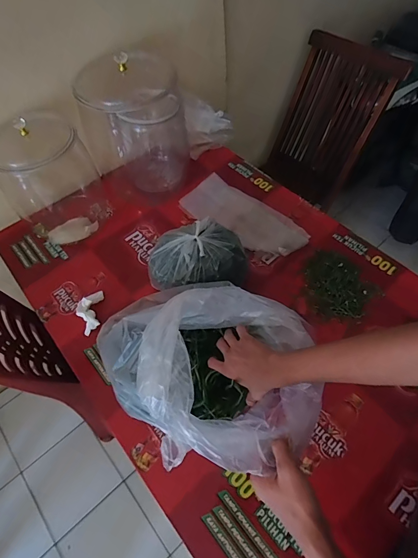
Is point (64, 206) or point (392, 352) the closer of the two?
point (392, 352)

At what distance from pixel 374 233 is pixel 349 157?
0.451 meters

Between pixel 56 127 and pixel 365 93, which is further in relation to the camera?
pixel 365 93

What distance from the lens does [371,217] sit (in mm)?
1867

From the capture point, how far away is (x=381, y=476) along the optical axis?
641mm

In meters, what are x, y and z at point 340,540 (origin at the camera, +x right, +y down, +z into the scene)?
(0.231, 0.458, 0.587)

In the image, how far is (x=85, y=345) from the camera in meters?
0.822

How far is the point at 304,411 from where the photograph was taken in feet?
1.682

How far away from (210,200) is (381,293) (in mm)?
570

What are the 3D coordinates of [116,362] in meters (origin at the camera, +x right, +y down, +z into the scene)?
(-0.149, 0.134, 0.535)

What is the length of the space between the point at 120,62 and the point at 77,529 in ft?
5.035

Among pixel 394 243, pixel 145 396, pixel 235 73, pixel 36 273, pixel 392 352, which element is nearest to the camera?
pixel 392 352

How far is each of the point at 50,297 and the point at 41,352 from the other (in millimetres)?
293

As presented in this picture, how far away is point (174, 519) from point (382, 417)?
1.510 feet

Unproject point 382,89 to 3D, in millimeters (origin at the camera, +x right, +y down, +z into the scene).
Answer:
(713, -780, 1378)

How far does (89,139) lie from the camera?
35.41 inches

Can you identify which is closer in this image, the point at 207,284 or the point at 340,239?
the point at 207,284

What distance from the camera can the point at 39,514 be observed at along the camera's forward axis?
1.307m

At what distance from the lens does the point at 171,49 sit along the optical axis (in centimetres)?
112.7

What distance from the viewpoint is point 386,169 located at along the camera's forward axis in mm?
1692

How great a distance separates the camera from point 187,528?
62.2 centimetres

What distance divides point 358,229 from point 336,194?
239mm

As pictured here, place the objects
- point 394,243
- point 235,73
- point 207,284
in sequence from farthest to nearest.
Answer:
point 394,243, point 235,73, point 207,284
